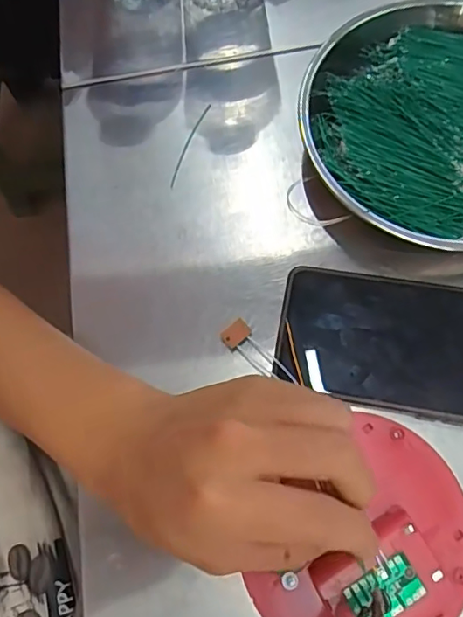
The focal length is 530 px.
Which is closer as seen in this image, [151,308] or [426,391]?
[426,391]

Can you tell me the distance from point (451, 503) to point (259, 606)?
0.114 meters

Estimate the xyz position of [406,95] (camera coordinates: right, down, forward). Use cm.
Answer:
(11.8, -14.3, 34.5)

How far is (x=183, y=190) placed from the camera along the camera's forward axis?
1.205 ft

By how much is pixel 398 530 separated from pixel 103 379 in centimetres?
17.3

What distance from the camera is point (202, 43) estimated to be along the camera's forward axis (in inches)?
17.78

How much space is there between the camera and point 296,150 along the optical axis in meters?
0.367

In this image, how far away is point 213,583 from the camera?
0.624 meters

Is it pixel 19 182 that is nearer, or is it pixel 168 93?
pixel 168 93

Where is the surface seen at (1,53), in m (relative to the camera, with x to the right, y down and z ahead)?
(-0.339, -0.378, 0.783)

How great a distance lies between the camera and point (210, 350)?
37.2 centimetres

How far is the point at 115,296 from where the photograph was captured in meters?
0.365

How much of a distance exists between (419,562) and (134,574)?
453 millimetres

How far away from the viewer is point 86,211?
36.6cm

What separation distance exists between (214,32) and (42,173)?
860 millimetres

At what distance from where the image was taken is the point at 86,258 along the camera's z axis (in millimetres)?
364

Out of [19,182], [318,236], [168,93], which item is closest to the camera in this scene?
[318,236]

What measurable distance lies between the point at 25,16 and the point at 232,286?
1.930ft

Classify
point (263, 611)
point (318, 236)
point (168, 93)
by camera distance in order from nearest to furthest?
1. point (263, 611)
2. point (318, 236)
3. point (168, 93)

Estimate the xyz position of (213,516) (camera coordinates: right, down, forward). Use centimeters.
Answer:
(-0.7, 8.3, 22.1)

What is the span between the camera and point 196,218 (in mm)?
358

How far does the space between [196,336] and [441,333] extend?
0.159 meters

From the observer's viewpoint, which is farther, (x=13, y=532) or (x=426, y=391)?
(x=13, y=532)
